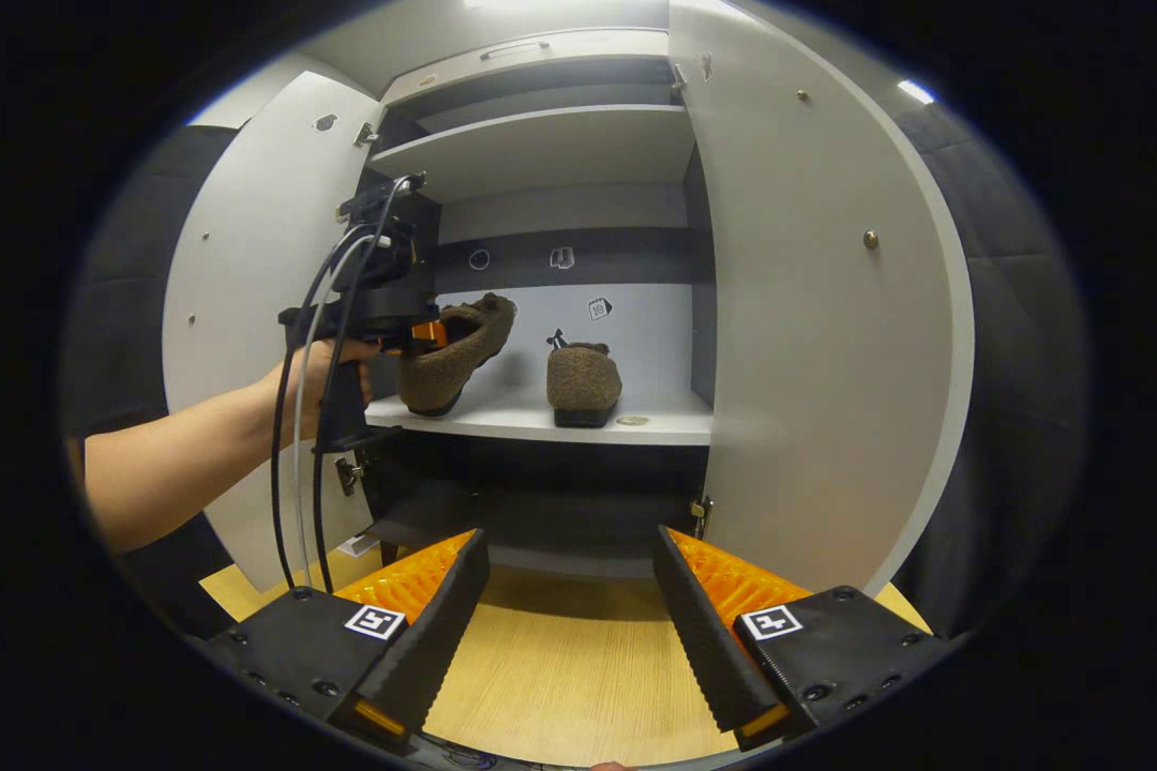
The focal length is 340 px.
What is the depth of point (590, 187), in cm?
53.5
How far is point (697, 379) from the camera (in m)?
0.525
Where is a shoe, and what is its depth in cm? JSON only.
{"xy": [584, 373], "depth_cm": 34.8}
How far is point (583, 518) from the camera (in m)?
0.467
